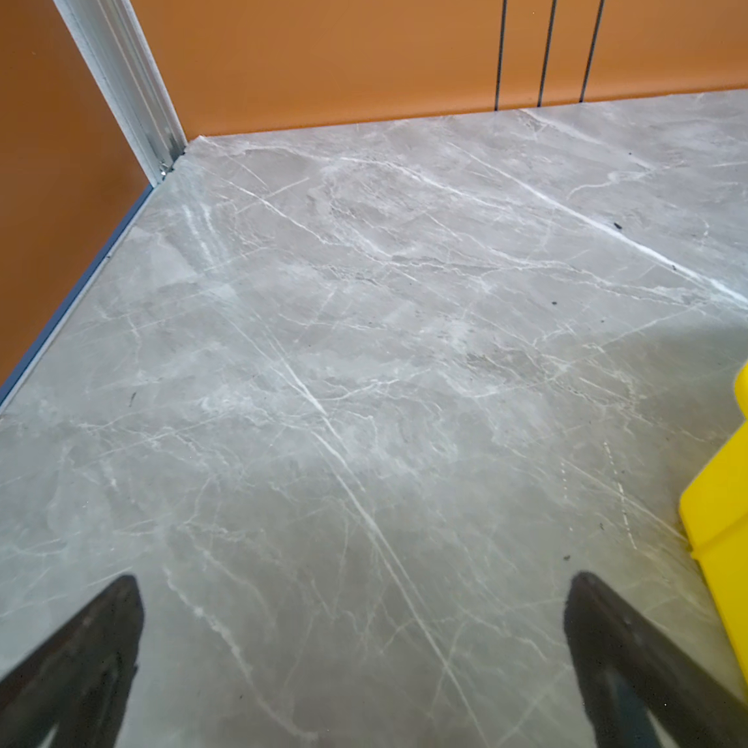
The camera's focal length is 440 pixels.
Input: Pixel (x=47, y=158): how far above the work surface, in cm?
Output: 4.1
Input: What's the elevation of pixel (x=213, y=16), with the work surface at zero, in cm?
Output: 8.3
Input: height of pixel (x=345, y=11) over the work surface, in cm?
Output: 7.3
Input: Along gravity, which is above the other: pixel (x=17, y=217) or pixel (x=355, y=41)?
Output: pixel (x=355, y=41)
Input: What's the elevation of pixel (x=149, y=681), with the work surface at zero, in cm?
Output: 0.0
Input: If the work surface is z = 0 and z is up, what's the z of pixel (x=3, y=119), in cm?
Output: 7.7
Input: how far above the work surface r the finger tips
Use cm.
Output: 7.5
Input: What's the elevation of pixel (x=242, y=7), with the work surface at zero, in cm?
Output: 8.6
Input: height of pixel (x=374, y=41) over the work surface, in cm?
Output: 5.0
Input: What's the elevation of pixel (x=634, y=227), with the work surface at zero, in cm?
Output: 0.0
